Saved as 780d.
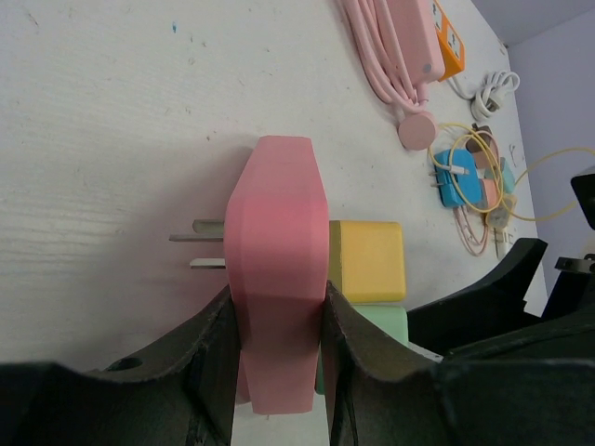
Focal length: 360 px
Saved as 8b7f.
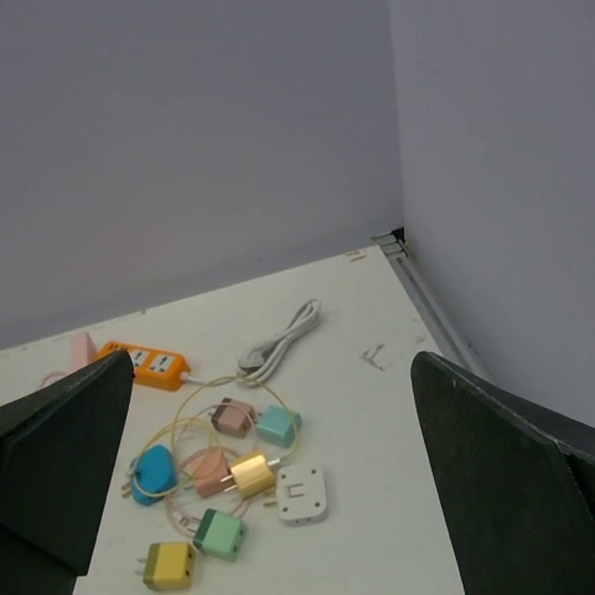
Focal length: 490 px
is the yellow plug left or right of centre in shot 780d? right
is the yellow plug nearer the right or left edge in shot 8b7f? left
